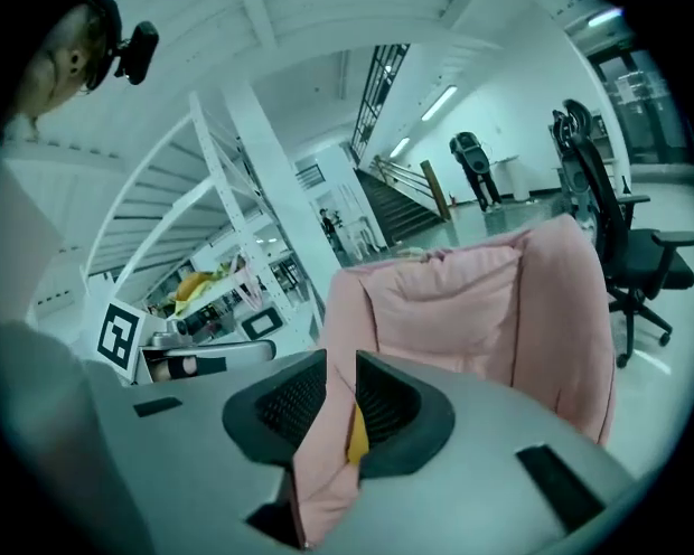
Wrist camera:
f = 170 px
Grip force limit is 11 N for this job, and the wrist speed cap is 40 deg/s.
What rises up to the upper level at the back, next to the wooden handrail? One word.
Stairs
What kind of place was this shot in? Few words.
A large indoor hall, like an open workspace
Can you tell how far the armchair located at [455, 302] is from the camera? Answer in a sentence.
The z-distance from the camera to the armchair located at [455, 302] is 0.303 meters.
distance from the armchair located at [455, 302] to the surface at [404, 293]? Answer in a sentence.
The segment joining the armchair located at [455, 302] and the surface at [404, 293] has a length of 0.113 meters.
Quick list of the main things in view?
Pink chair, black office chair, staircase, black-and-white markers, people, gripper
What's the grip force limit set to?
The grip force limit is 11 N.
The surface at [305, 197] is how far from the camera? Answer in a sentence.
In this image, the depth of the surface at [305, 197] is roughly 0.972 meters.
